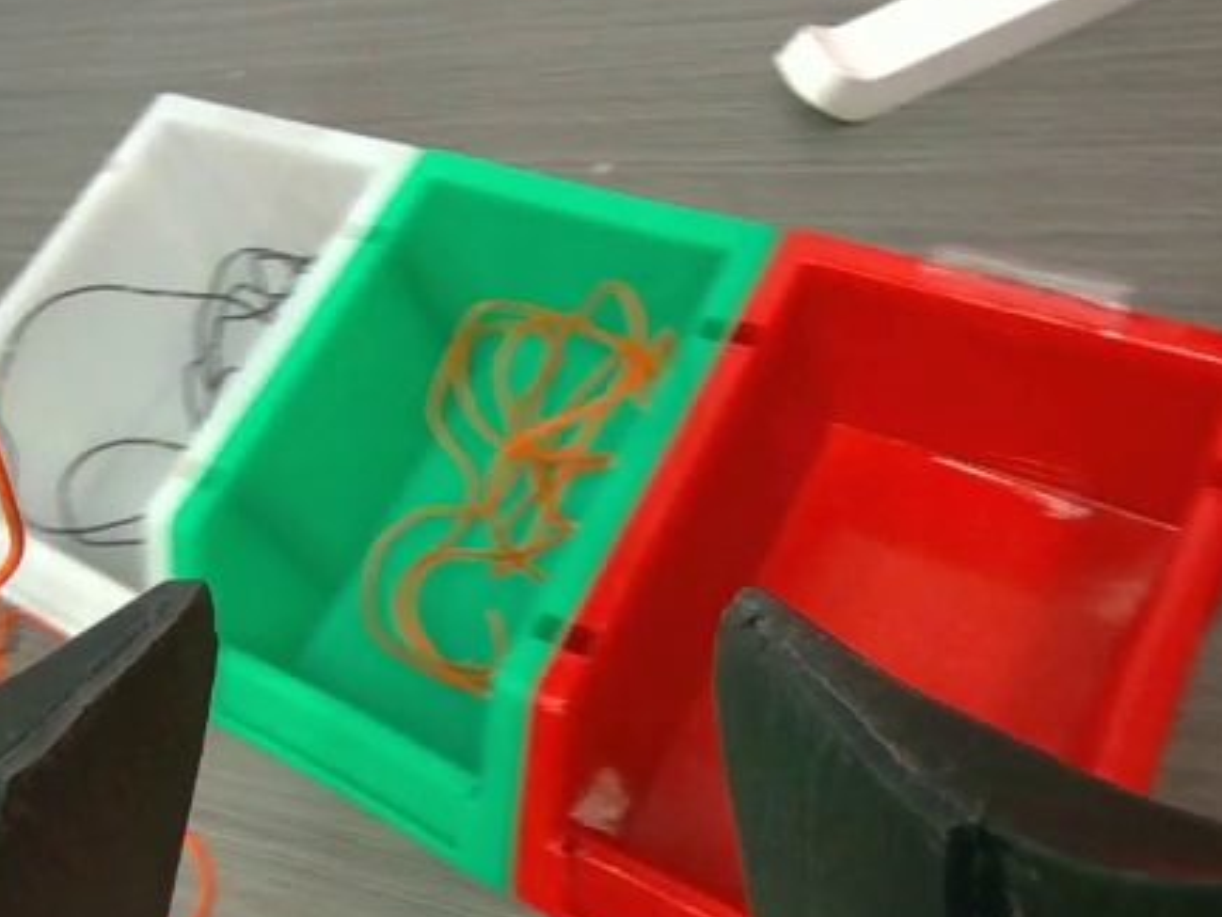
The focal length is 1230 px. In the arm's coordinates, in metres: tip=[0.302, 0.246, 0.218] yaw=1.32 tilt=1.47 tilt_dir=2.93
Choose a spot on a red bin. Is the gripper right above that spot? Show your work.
Red bin: at (972, 466)
Spot straight below the gripper: (705, 914)
Offset right in the picture ≈ 0.083 m
Offset up in the picture ≈ 0.124 m
Picture right, in the arm's axes = (cos(yaw), sin(yaw)) = (cos(1.32), sin(1.32)) = (0.248, 0.969)
Picture up, in the arm's axes = (-sin(yaw), cos(yaw)) = (-0.969, 0.248)
Move = offset right · picture right + offset up · picture up = 0.083 · (0.248, 0.969) + 0.124 · (-0.969, 0.248) = (-0.100, 0.111) m
Target = tip + move = (0.302, 0.246) + (-0.100, 0.111) = (0.202, 0.357) m
Length of the move = √((-0.100)² + 0.111²) = 0.149 m
Lined up (within 0.02 m)? 0.149 ≥ 0.02, so no
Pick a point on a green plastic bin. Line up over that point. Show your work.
Green plastic bin: at (331, 464)
Spot straight below the gripper: (705, 914)
Offset right in the picture ≈ -0.100 m
Offset up in the picture ≈ 0.141 m
Picture right, in the arm's axes = (cos(yaw), sin(yaw)) = (cos(1.32), sin(1.32)) = (0.248, 0.969)
Picture up, in the arm's axes = (-sin(yaw), cos(yaw)) = (-0.969, 0.248)
Move = offset right · picture right + offset up · picture up = -0.100 · (0.248, 0.969) + 0.141 · (-0.969, 0.248) = (-0.161, -0.062) m
Target = tip + move = (0.302, 0.246) + (-0.161, -0.062) = (0.141, 0.184) m
Length of the move = √((-0.161)² + (-0.062)²) = 0.173 m
Lined up already (within 0.02 m)? 0.173 ≥ 0.02, so no
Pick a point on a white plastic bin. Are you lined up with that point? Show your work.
White plastic bin: at (224, 181)
Spot straight below the gripper: (705, 914)
Offset right in the picture ≈ -0.147 m
Offset up in the picture ≈ 0.269 m
Picture right, in the arm's axes = (cos(yaw), sin(yaw)) = (cos(1.32), sin(1.32)) = (0.248, 0.969)
Picture up, in the arm's axes = (-sin(yaw), cos(yaw)) = (-0.969, 0.248)
Move = offset right · picture right + offset up · picture up = -0.147 · (0.248, 0.969) + 0.269 · (-0.969, 0.248) = (-0.297, -0.076) m
Target = tip + move = (0.302, 0.246) + (-0.297, -0.076) = (0.005, 0.170) m
Length of the move = √((-0.297)² + (-0.076)²) = 0.307 m
Lined up (within 0.02 m)? 0.307 ≥ 0.02, so no
